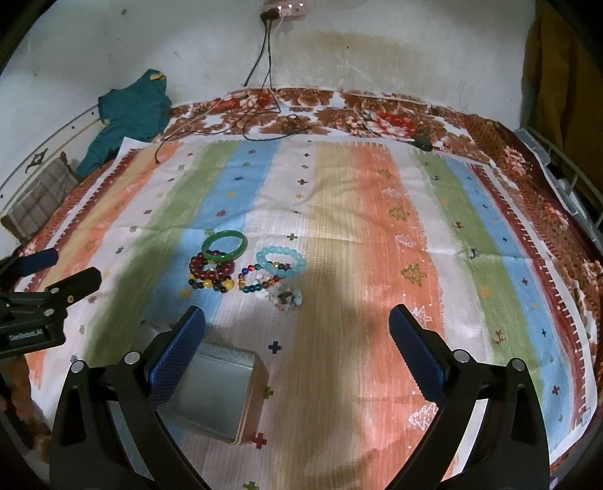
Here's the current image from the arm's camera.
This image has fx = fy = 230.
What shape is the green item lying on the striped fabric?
A round ring

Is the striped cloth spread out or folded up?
The striped cloth is spread out flat.

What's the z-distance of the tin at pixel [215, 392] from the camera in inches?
6.3 in.

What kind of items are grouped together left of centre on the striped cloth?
Bracelets

